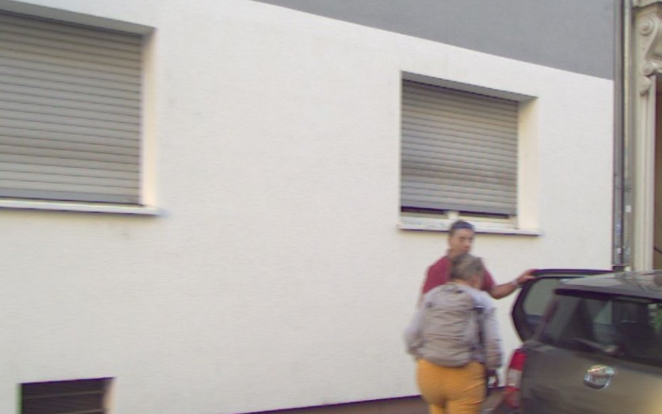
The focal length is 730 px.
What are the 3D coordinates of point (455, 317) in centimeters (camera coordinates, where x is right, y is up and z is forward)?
(71, -60, 408)

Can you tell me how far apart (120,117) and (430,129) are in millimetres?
3017

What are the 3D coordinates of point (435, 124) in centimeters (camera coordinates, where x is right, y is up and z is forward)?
(104, 78, 728)

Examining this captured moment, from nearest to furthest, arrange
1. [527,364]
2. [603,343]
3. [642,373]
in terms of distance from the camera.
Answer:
1. [642,373]
2. [603,343]
3. [527,364]

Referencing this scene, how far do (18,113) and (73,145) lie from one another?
42 centimetres

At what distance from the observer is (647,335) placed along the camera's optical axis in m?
3.93

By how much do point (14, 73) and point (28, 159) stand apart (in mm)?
583

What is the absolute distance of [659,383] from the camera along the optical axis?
3.13 meters

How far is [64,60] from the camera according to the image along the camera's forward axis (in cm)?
548

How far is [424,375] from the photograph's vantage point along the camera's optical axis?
4.18 meters

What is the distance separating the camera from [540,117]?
301 inches

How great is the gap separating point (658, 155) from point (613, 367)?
298 inches

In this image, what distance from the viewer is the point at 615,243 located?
823 centimetres

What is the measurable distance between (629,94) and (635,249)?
5.72 ft

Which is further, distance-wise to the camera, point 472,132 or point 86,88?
point 472,132

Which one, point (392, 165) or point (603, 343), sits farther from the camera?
point (392, 165)

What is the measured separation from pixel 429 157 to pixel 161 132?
2748 millimetres

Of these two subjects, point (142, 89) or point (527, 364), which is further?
point (142, 89)

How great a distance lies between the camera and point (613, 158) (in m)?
8.24

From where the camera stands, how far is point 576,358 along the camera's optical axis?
3.53 m

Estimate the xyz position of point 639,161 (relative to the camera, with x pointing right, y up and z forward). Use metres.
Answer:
(3.60, 0.50, 8.51)

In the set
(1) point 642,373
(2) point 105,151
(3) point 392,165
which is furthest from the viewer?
(3) point 392,165

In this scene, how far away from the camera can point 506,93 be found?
7737mm
